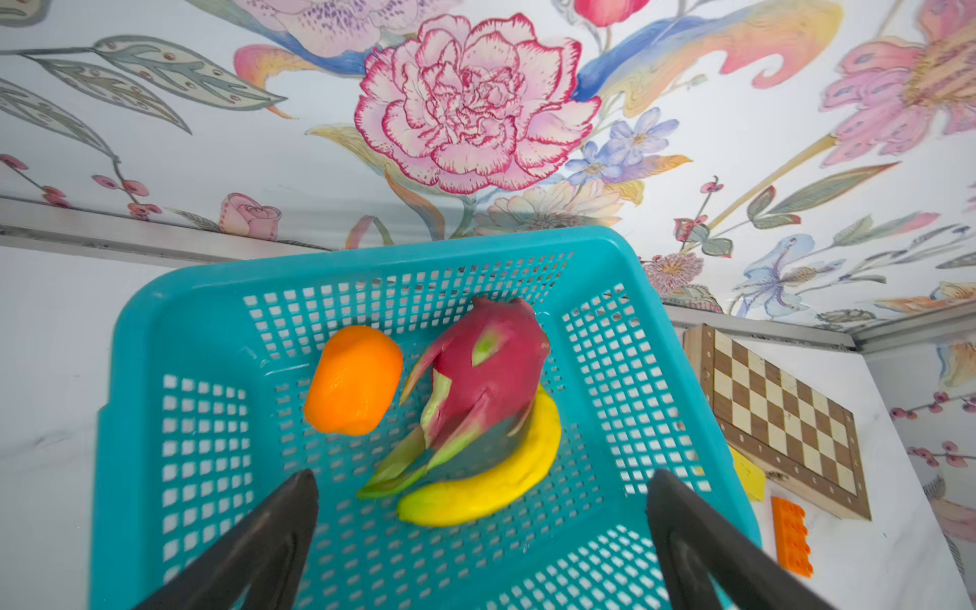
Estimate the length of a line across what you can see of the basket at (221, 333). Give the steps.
Real size ~ 36.9 cm
Edge pixels: (98, 418), (713, 418)
Apparent size = 713 - 98 = 615 px
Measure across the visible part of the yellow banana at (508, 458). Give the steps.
Real size ~ 13.3 cm
Edge pixels: (427, 525), (559, 417)
Apparent size = sqrt((559 - 427)**2 + (525 - 417)**2) = 171 px
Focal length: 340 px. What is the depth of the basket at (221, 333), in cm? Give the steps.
Depth = focal length * real size / apparent size = 340 * 36.9 / 615 = 20.4 cm
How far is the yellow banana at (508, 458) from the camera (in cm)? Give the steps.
Depth = focal length * real size / apparent size = 340 * 13.3 / 171 = 26.4 cm
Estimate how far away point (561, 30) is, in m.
0.189
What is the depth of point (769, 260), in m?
0.412
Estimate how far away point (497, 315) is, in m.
0.266
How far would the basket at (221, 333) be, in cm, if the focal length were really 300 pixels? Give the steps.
Depth = focal length * real size / apparent size = 300 * 36.9 / 615 = 18.0 cm
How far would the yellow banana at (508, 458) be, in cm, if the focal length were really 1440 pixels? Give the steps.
Depth = focal length * real size / apparent size = 1440 * 13.3 / 171 = 112.0 cm
